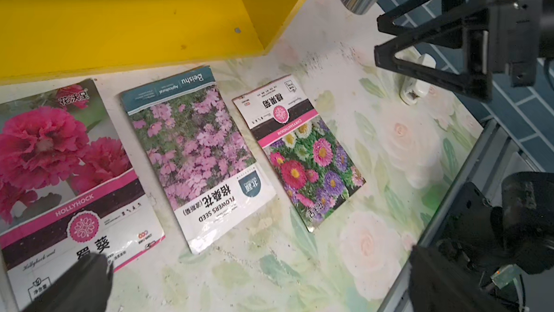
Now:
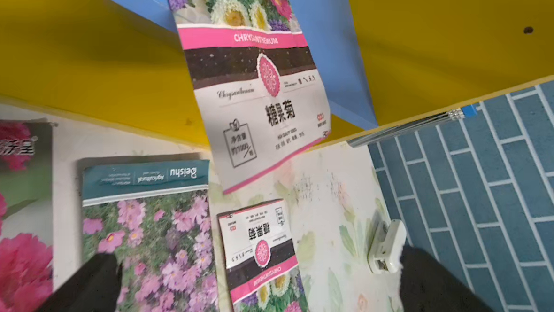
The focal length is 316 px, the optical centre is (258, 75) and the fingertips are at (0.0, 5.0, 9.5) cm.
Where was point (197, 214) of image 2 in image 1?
[212, 101]
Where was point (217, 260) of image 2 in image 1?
[238, 125]
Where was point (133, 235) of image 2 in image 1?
[168, 122]
